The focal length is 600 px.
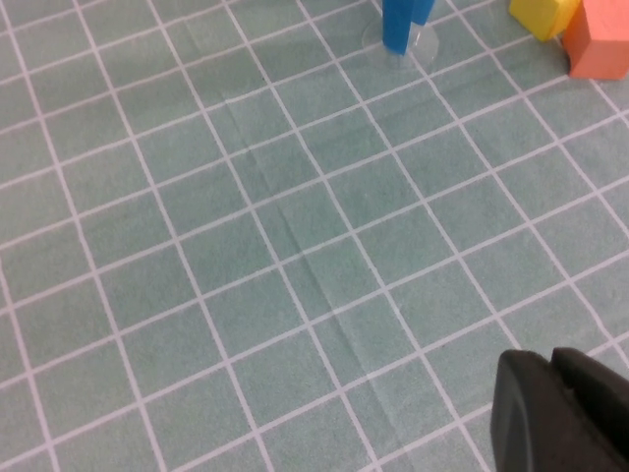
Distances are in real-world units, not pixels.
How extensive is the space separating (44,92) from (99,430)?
25.1cm

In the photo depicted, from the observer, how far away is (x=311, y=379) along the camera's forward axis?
1.106 feet

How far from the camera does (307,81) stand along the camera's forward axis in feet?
1.45

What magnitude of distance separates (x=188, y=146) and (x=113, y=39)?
0.12 m

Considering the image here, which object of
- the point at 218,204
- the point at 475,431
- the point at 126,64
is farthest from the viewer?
the point at 126,64

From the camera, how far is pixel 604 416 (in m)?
0.09

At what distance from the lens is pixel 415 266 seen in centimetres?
37.0

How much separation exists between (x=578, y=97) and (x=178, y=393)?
13.32 inches

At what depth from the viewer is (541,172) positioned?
1.318 feet

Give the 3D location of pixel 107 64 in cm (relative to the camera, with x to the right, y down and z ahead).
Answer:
(-15.6, -13.4, 45.0)

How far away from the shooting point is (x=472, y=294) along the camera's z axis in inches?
14.19

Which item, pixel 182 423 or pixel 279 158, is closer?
pixel 182 423

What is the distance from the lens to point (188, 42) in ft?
1.51

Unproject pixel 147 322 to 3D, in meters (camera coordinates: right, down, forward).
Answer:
(-0.100, 0.046, 0.353)

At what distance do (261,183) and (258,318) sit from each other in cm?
9.6

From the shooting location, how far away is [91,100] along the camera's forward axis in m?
0.43

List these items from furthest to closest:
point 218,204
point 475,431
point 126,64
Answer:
point 126,64 → point 218,204 → point 475,431

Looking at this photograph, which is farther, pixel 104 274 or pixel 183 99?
pixel 183 99

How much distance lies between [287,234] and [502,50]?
22.3cm

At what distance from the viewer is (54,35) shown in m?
0.46

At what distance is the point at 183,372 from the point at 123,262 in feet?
0.27

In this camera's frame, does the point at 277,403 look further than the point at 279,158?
No

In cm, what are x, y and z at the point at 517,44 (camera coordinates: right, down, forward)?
(15.1, -15.1, 45.6)
